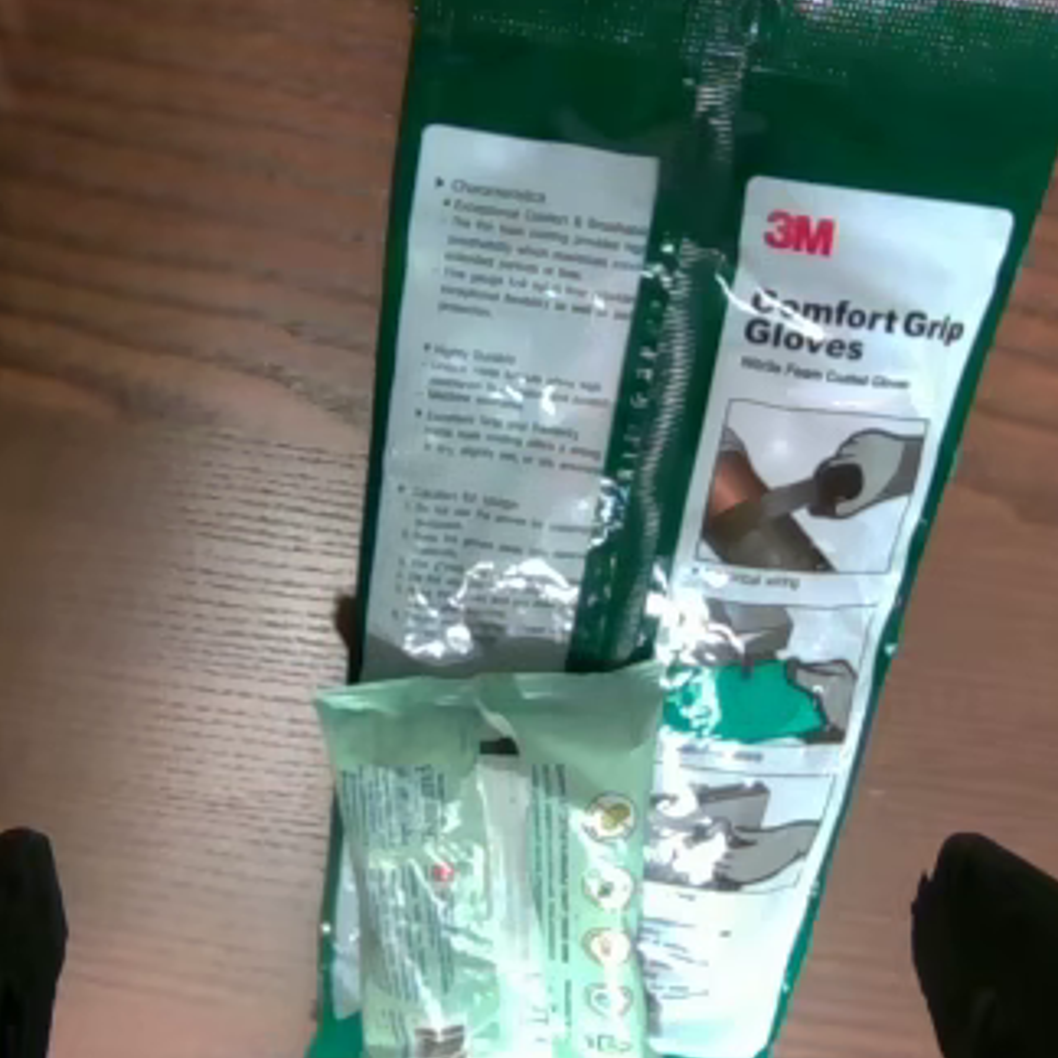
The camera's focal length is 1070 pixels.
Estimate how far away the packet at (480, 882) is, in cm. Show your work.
Real size ~ 7.0 cm
Opposite edges: (356, 890), (643, 872)
Size in the image = sqrt((643 - 356)**2 + (890 - 872)**2) = 288 px
Distance from the camera = focal length * real size / size in the image = 1070 * 7.0 / 288 = 26.0 cm
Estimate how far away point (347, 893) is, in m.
0.28
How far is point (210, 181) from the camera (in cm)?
23.3
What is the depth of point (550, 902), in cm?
26.1
